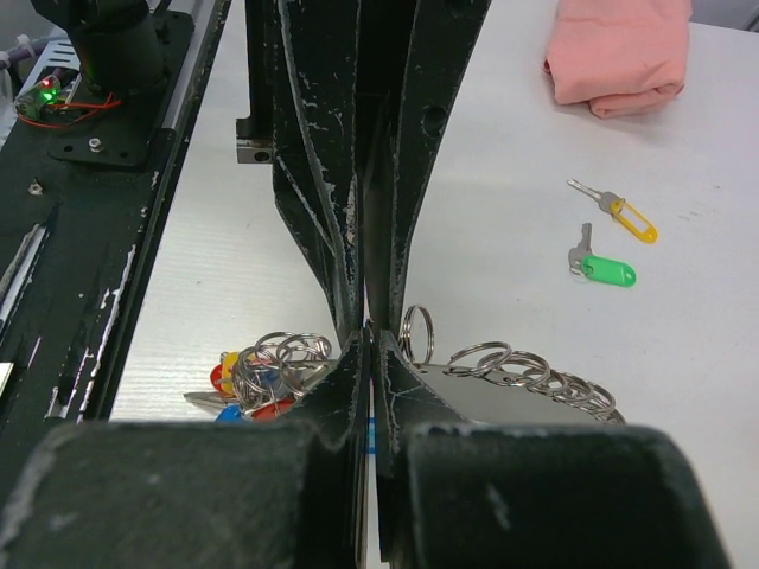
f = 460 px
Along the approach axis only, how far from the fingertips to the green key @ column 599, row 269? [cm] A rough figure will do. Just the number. 16
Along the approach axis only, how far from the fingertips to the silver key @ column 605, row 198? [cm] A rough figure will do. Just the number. 24
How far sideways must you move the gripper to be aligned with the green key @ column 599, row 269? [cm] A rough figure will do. 18 to the right
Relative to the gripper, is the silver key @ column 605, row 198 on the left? No
